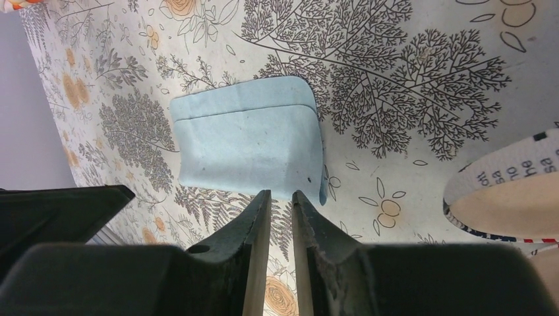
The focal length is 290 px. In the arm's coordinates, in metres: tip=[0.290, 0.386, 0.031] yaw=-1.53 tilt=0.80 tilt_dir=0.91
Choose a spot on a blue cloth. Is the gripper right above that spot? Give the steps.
Blue cloth: pixel (247, 130)
Spot straight below the gripper: (303, 182)
Offset right in the image ≈ -0.045 m
Offset up in the image ≈ 0.023 m
Image right, in the arm's axes = (cos(yaw), sin(yaw)) = (cos(-1.53), sin(-1.53)) = (0.041, -0.999)
Image up, in the arm's axes = (-sin(yaw), cos(yaw)) = (0.999, 0.041)
Move = offset right × image right + offset up × image up = -0.045 × (0.041, -0.999) + 0.023 × (0.999, 0.041) = (0.021, 0.046) m
Target = tip + move = (0.290, 0.386) + (0.021, 0.046) = (0.311, 0.432) m
Length of the move = √(0.021² + 0.046²) = 0.051 m
Lined up (within 0.02 m)? 0.051 ≥ 0.02, so no
